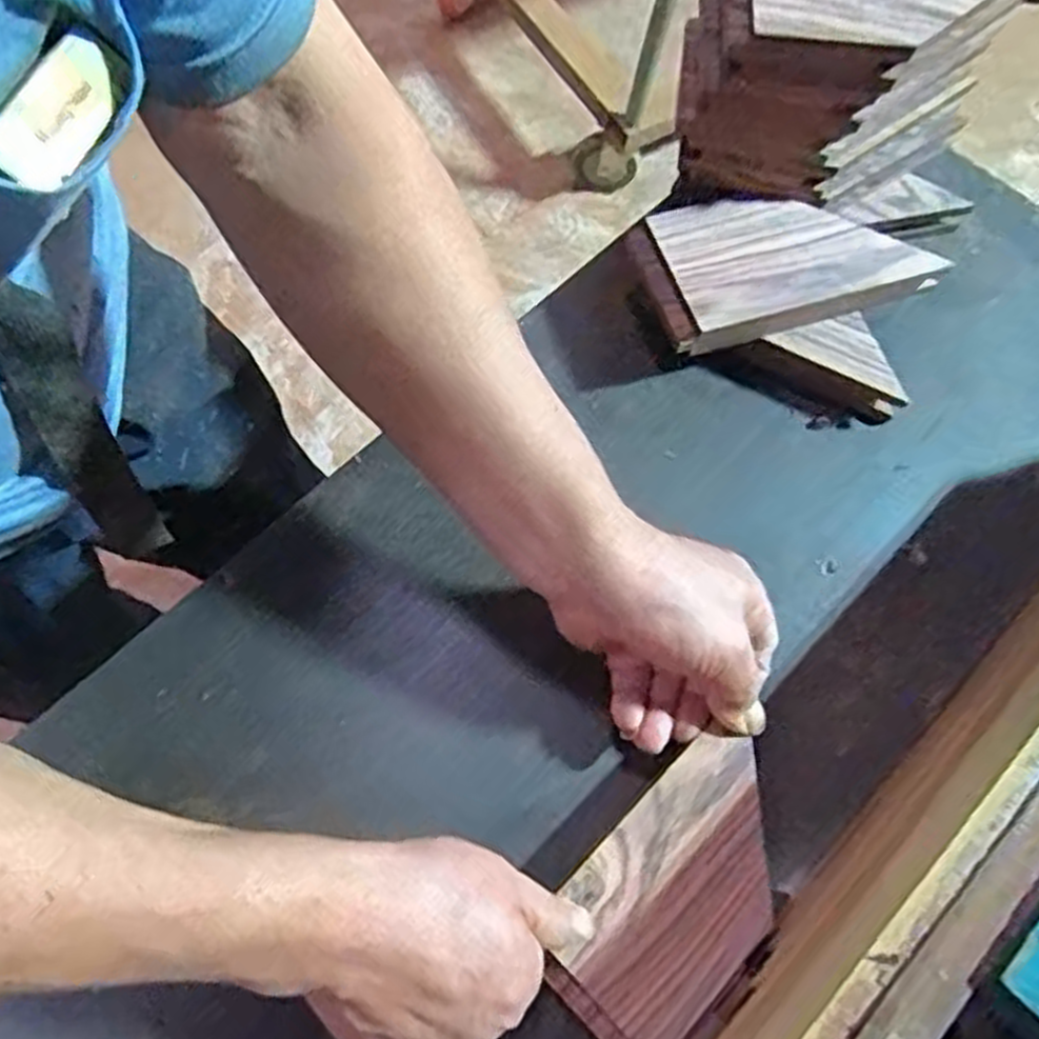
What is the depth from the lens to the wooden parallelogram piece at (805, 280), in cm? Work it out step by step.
Edge pixels: (671, 342), (946, 261)
Real span across the line of sight ≈ 16.3 cm
Span in the image = √((946 - 671)² + (342 - 261)²) = 287 px
Focal length ≈ 840 px
Depth = focal length × real span / span in the image = 840 × 16.3 / 287 = 47.7 cm
